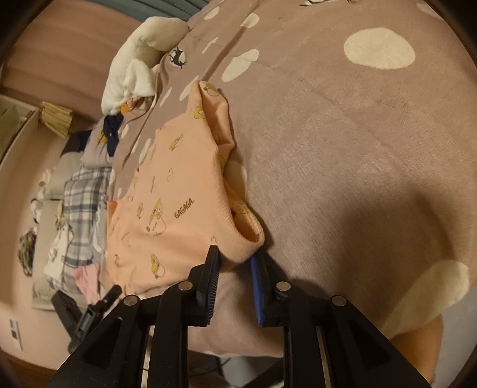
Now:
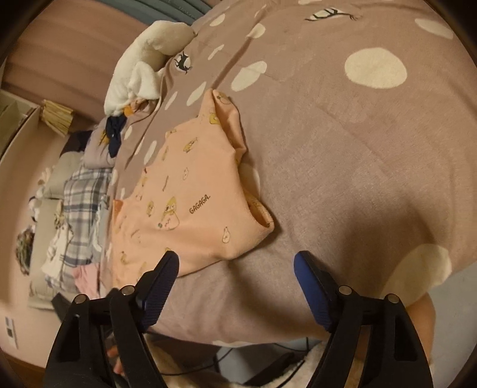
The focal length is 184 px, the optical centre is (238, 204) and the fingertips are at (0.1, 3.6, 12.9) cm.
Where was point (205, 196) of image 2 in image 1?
[189, 200]
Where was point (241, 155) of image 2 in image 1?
[228, 151]
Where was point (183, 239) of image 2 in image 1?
[169, 246]
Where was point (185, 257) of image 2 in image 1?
[172, 266]
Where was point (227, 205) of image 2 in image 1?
[211, 210]
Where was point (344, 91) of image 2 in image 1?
[345, 73]
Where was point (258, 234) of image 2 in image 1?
[246, 249]
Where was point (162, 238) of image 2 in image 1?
[150, 244]
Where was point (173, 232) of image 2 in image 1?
[160, 238]
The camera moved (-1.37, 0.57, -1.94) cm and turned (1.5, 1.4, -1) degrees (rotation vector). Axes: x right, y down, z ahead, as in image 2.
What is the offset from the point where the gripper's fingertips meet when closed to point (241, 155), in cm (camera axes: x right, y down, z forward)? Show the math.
Match in image 1: (228, 151)
Lens distortion: small
Without the rotation = (228, 151) rotated by (-1.5, -1.4, 1) degrees = (224, 156)
Disparity in x = 224 - 241 = -17 px
Pixels from centre = 224 - 238 = -14 px
Depth = (focal length · move right - pixels from centre · move ahead) / disparity = (184 · (-1.37) - (-14) · (-1.94)) / (-17) = (-252.08 - 27.16) / (-17) = -279.24 / (-17) = 16.4 cm
Right of the camera = (x - centre x) · depth / focal length = (241 - 238) · 16.4 / 184 = 0.3 cm
Down from the camera = (y - centre y) · depth / focal length = (155 - 204) · 16.4 / 184 = -4.4 cm
Offset = (right, down, depth) - fingertips = (0.3, -4.4, 16.4) - (0.1, 3.6, 12.9) = (0.2, -8.0, 3.5) cm
Would the fingertips close on that exact spot? no
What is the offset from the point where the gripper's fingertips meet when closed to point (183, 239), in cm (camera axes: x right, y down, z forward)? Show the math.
Match in image 1: (169, 246)
Lens distortion: too large to triangulate
Depth ≈ 16.5 cm
Right of the camera ≈ -5.1 cm
Down from the camera ≈ 3.3 cm
Offset = (right, down, depth) - fingertips = (-5.1, 3.3, 16.5) - (0.1, 3.6, 12.9) = (-5.2, -0.3, 3.6) cm
Would the fingertips close on that exact spot? no
